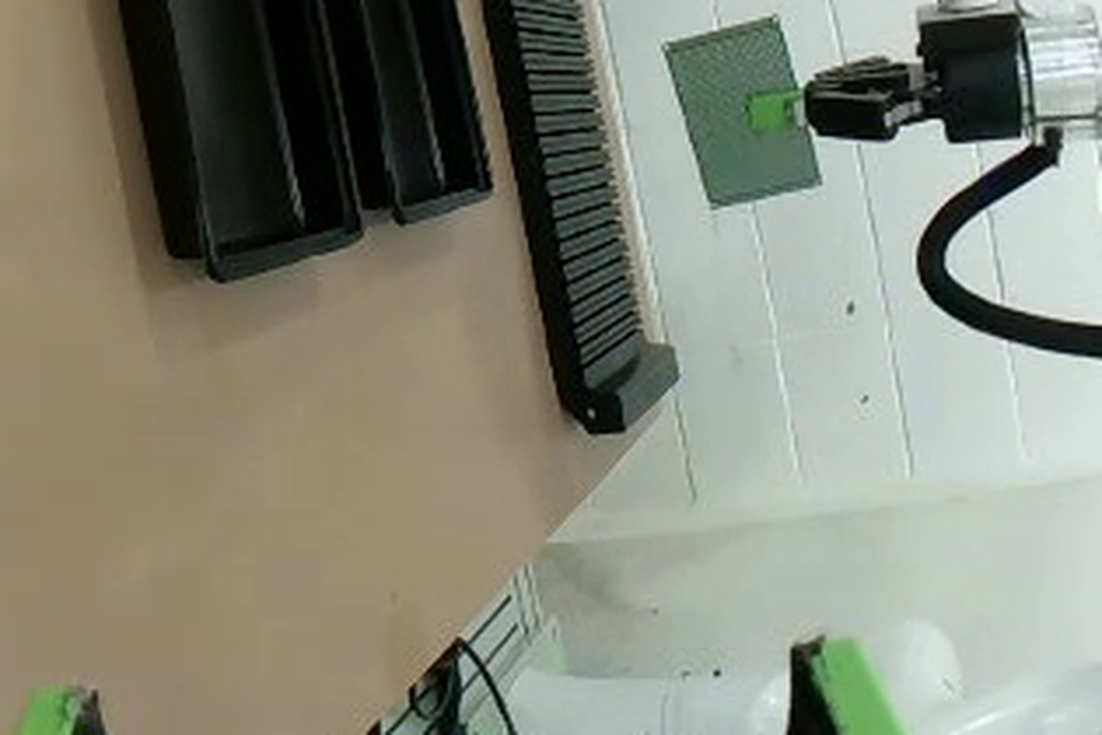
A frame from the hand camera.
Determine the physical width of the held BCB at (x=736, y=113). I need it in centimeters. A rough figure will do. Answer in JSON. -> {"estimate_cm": 7}
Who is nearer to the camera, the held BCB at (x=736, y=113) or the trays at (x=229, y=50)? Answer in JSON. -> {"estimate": "trays"}
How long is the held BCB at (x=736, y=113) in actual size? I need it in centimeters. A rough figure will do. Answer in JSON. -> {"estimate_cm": 12}
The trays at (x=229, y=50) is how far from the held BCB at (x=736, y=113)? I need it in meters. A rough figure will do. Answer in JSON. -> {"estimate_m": 0.36}
